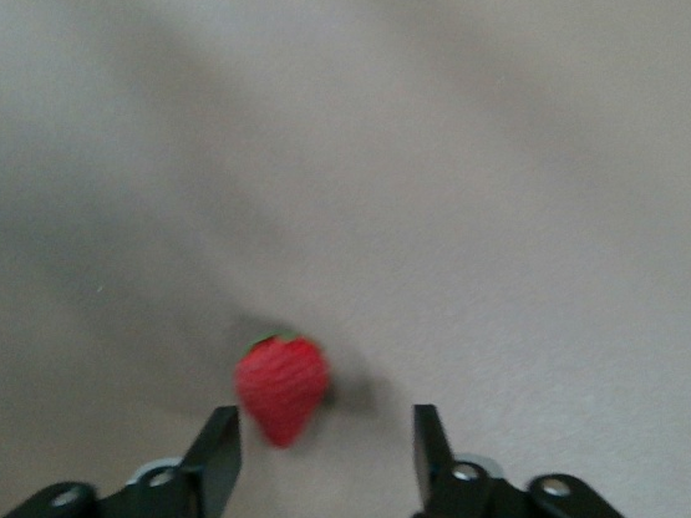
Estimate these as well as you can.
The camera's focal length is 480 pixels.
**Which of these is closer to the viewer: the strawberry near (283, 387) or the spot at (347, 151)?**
The strawberry near (283, 387).

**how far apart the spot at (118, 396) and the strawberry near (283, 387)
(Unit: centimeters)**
6.5 cm.

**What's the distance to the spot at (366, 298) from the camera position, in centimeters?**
18.7 cm.

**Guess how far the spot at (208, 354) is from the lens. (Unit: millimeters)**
184 mm.

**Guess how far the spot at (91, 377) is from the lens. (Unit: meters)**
0.183 m.

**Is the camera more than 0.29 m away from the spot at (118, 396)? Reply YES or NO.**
NO.

